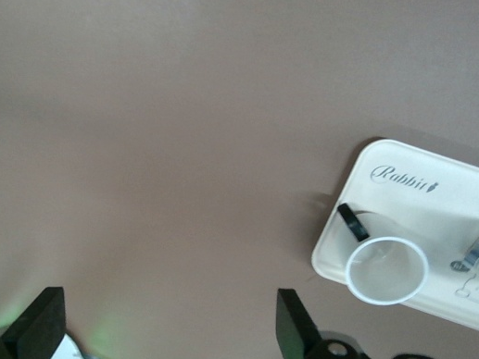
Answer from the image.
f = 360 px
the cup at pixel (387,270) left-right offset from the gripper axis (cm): 28 right
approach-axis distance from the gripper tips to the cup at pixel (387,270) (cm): 33
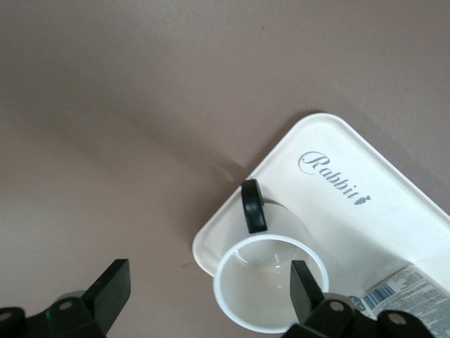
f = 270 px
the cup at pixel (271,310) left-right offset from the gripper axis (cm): 5 right
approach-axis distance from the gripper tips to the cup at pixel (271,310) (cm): 9
